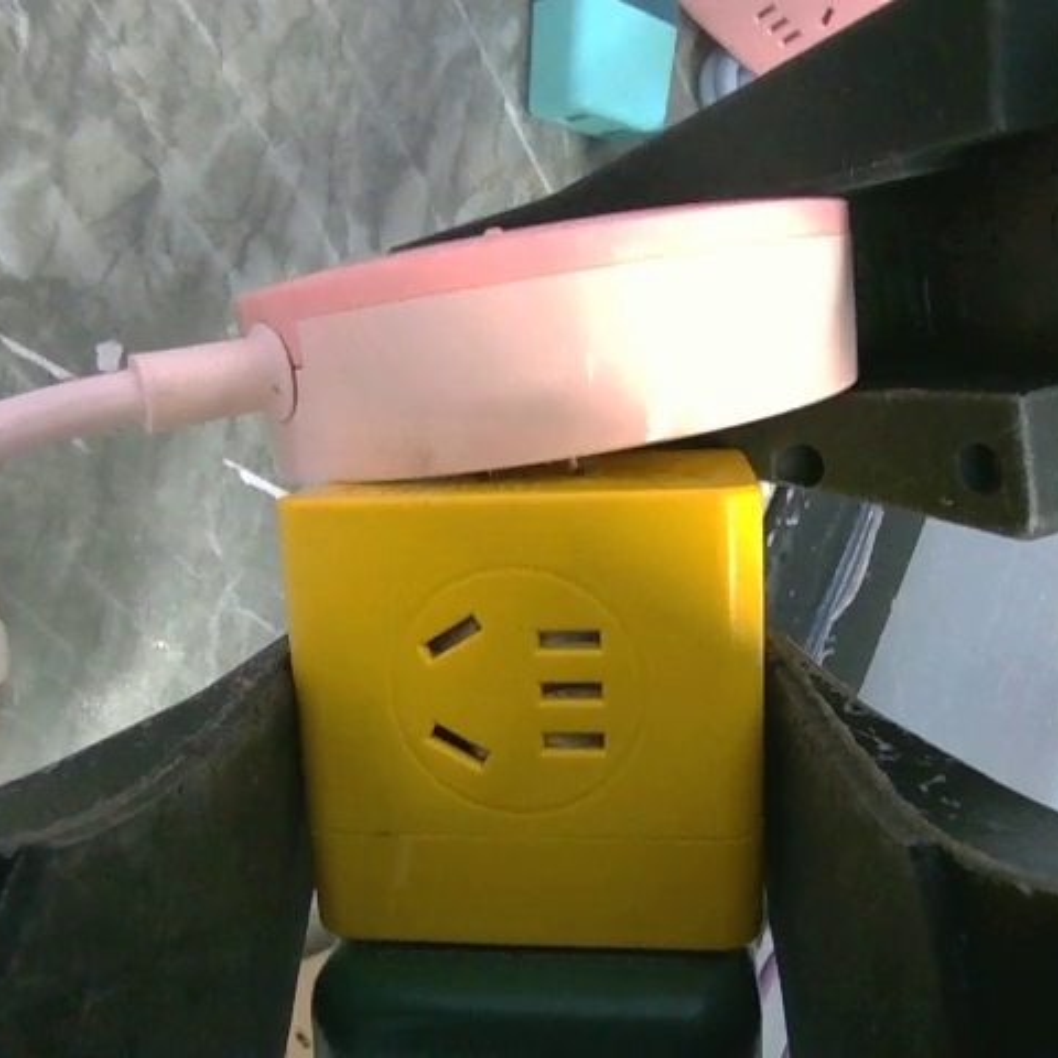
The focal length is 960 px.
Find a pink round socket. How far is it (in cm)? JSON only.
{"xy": [549, 342], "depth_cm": 11.9}
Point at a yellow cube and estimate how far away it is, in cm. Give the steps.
Pixel: (525, 607)
Edge pixels: (301, 707), (762, 699)
Apparent span = sqrt((762 - 301)^2 + (707 - 699)^2) = 461 px
Physical span: about 5.7 cm
Depth = focal length * physical span / apparent span = 960 * 5.7 / 461 = 11.9 cm
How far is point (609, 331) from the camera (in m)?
0.121
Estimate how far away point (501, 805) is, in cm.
12.0
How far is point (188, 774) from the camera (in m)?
0.087
